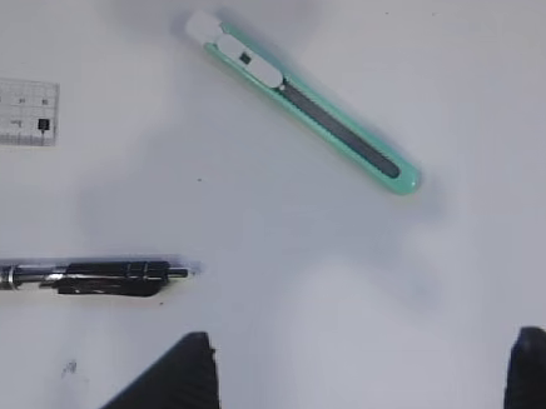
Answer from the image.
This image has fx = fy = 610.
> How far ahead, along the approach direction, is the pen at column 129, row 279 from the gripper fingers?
About 14.2 cm along the axis.
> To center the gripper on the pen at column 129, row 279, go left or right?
For the pen at column 129, row 279, it's left.
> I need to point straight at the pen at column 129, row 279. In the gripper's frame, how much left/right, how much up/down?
Move the gripper 9.9 cm left and 6.5 cm down.
